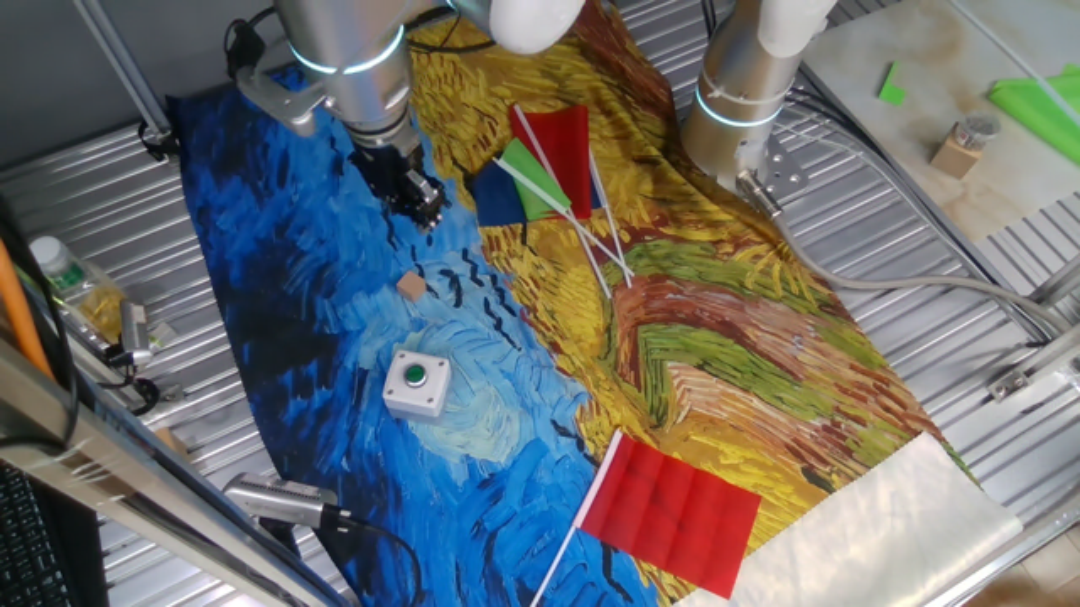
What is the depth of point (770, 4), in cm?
88.9
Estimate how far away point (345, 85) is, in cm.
68.8
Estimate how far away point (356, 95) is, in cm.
69.5
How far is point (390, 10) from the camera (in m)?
0.649
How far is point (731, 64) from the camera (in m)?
1.009
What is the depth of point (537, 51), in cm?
64.1
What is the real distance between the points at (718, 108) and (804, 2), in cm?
21.0
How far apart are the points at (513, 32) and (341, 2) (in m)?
0.135
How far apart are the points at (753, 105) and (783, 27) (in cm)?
14.2
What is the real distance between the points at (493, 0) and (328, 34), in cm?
13.9
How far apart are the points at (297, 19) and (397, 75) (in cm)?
11.0
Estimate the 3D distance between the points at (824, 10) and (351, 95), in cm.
58.5
